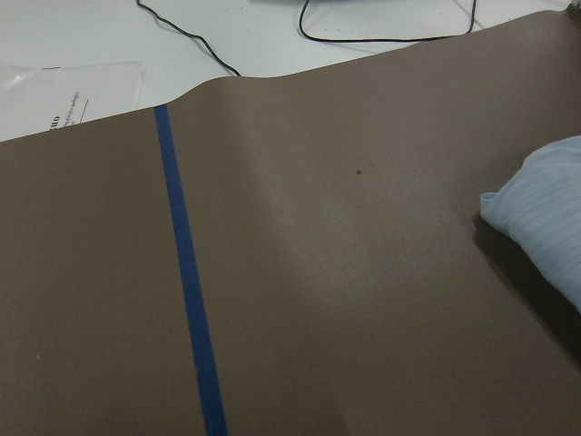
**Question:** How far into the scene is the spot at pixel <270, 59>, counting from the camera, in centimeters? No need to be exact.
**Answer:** 54 cm

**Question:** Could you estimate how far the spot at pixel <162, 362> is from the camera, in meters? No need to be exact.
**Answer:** 0.22 m

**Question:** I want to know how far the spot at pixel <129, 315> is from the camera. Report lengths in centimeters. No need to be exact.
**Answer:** 23 cm

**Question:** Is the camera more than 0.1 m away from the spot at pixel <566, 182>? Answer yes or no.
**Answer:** yes

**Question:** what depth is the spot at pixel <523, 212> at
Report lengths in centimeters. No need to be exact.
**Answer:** 24 cm

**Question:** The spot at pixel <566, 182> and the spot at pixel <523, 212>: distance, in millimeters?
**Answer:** 32 mm

